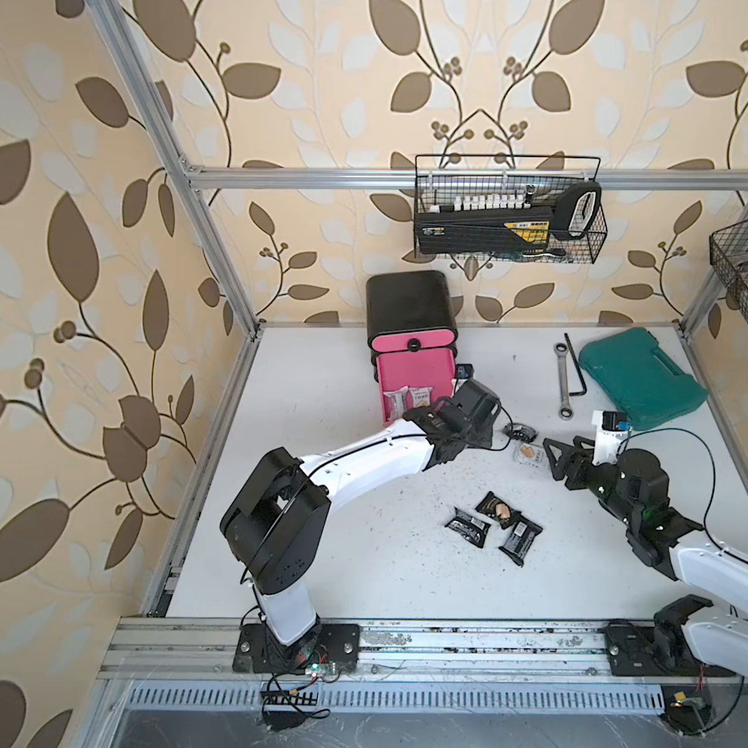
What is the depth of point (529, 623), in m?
0.783
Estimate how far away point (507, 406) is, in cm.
107.4
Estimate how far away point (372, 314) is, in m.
1.027
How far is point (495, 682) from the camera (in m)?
0.728
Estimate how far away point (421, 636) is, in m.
0.774
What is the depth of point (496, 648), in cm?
76.5
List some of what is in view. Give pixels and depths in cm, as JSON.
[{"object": "black cookie packet", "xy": [517, 543], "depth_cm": 85.6}, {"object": "green plastic tool case", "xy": [646, 386], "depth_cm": 108.5}, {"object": "black yellow tool box", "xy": [533, 220], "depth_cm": 82.3}, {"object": "black hex key", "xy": [566, 335], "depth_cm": 120.0}, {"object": "aluminium base rail", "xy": [497, 653], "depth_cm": 76.4}, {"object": "silver ratchet wrench", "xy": [565, 413], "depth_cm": 104.7}]
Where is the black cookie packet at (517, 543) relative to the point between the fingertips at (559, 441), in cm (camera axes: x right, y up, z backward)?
-7.8, -18.9, 0.1
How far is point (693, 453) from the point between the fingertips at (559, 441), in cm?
22.3
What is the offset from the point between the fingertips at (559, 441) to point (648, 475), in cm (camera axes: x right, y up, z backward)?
7.0, -1.5, 21.4
